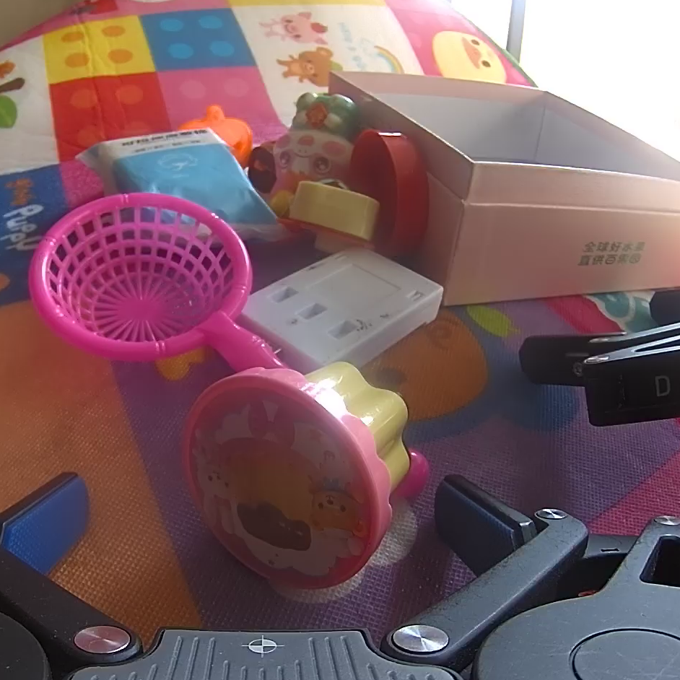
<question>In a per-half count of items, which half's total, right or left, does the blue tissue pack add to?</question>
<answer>left</answer>
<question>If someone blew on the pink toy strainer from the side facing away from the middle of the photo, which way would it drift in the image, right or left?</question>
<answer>right</answer>
